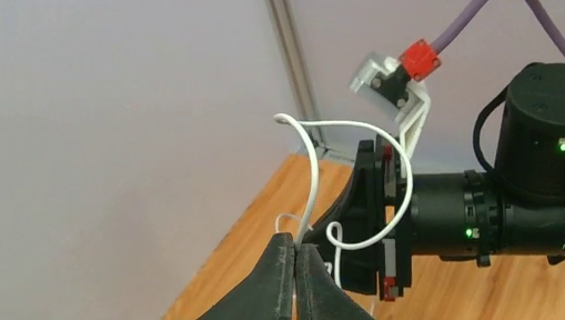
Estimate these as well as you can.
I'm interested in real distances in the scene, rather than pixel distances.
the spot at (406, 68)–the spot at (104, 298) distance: 561 millimeters
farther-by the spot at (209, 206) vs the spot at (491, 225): 519 millimeters
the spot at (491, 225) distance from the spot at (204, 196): 570 millimeters
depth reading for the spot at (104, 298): 669 millimeters
